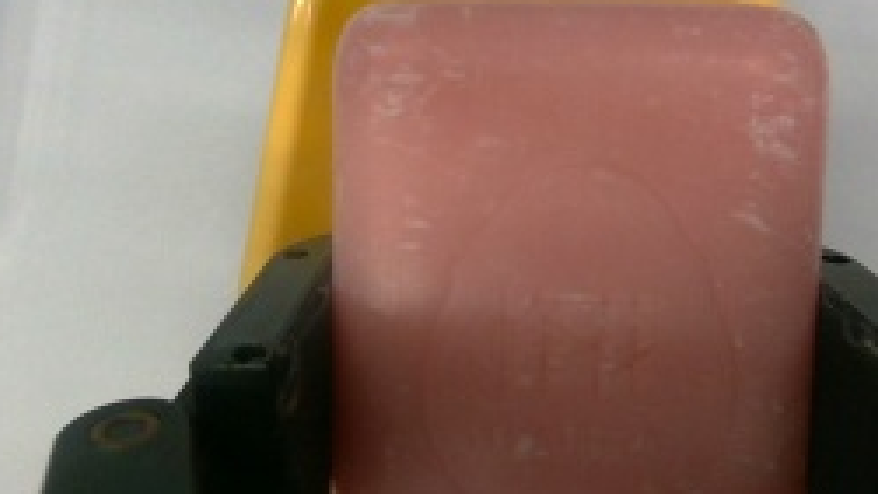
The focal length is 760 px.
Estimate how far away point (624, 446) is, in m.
0.071
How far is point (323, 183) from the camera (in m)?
0.151
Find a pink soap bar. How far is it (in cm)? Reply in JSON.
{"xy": [578, 141], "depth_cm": 6.8}
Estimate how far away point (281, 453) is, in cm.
6.8
